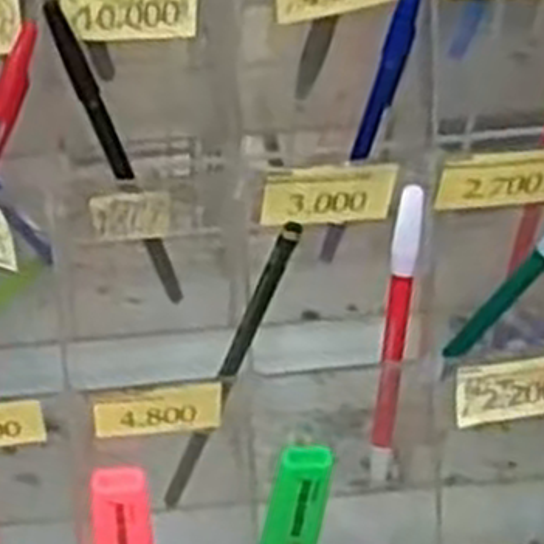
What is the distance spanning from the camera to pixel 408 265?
18.95 inches

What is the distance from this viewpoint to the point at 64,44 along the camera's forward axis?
45.3 centimetres

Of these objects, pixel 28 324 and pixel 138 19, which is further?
pixel 28 324

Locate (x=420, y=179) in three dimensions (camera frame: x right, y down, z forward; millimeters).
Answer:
(57, -35, 466)

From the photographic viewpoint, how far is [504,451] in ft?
1.820

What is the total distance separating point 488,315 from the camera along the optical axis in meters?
0.525

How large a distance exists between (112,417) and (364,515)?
208mm

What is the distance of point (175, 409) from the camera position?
469 mm

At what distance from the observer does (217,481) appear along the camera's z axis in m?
0.529

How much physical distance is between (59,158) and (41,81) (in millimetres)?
35

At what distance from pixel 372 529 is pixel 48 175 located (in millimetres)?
257

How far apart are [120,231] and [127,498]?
0.377 ft

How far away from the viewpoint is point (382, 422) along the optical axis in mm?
525

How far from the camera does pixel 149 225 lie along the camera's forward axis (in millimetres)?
463

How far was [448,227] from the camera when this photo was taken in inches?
22.35

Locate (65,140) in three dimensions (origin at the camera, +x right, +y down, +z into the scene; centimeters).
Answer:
(-8.8, -5.6, 50.2)

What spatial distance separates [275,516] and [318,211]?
14.2cm

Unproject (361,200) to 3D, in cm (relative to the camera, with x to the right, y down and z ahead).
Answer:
(3.5, -2.7, 47.0)

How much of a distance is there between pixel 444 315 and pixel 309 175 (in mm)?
146
